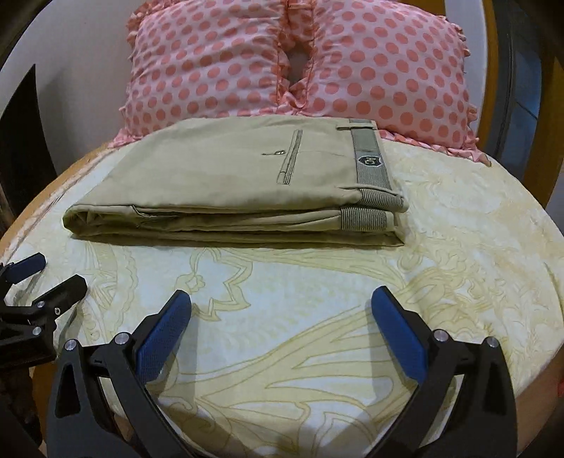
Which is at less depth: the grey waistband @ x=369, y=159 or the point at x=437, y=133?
grey waistband @ x=369, y=159
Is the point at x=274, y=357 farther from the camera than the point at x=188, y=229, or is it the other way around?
point at x=188, y=229
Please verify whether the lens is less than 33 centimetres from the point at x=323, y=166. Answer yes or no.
Yes.
